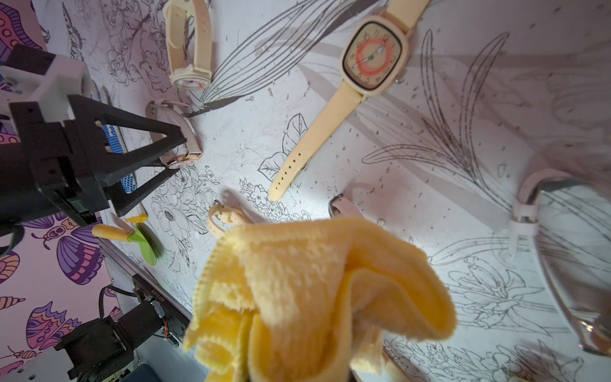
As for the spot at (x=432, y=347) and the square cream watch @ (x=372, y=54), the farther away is the spot at (x=432, y=347).
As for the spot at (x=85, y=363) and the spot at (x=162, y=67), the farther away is the spot at (x=85, y=363).
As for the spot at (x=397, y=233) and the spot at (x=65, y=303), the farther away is the spot at (x=65, y=303).
